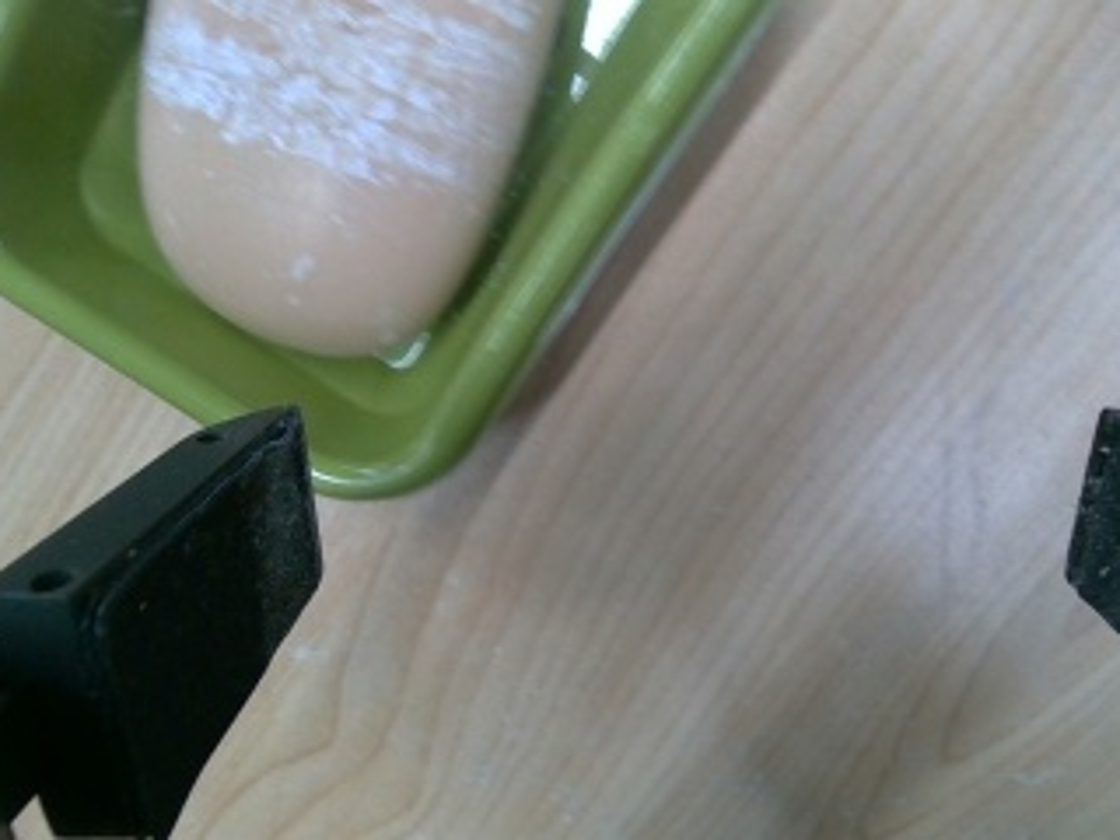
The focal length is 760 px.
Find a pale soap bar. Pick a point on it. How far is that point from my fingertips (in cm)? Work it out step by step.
Where the fingertips would meet: at (680, 433), depth ≈ 11.2 cm
Pale soap bar: at (337, 166), depth ≈ 10.8 cm
Forward = object depth − fingertip depth = 10.8 − 11.2 = -0.4 cm
Right of the fingertips ≈ -4.9 cm
Down from the fingertips ≈ -3.8 cm
Total distance = √(forward² + right² + down²) = √((-0.4)² + (-4.9)² + (-3.8)²) = 6.2 cm
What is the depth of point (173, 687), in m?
0.065
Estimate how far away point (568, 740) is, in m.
0.173
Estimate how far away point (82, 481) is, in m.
0.164
